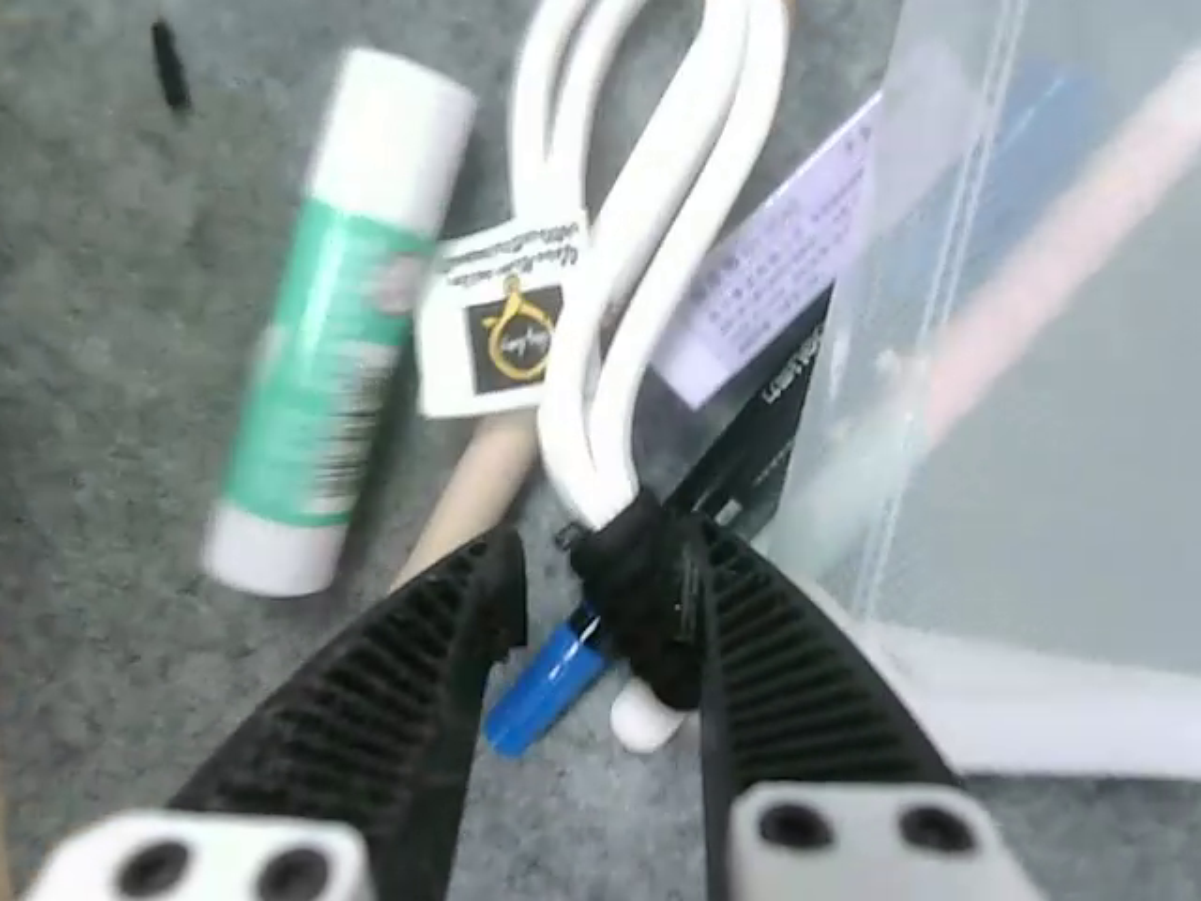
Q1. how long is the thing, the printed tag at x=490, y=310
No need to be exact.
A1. About 30 mm

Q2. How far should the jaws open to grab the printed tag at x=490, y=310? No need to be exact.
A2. About 20 mm

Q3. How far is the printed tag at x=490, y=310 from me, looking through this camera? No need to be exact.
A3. About 125 mm

